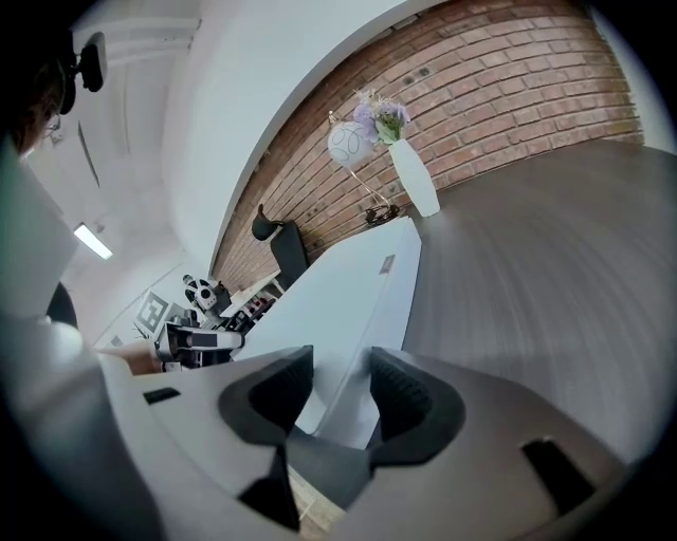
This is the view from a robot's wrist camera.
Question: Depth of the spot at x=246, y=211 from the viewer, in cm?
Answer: 122 centimeters

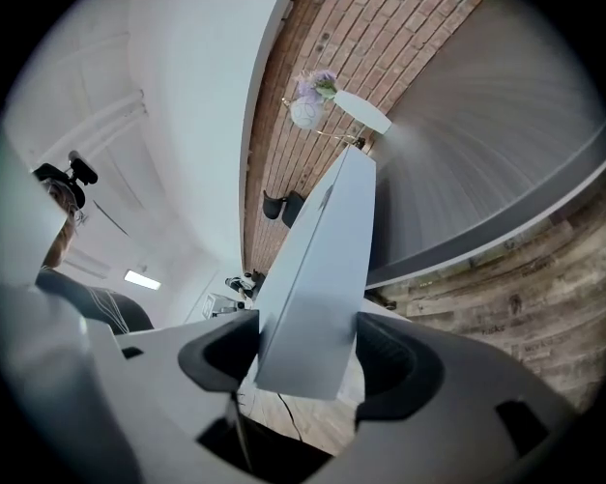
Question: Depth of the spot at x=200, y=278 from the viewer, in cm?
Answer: 355 centimeters

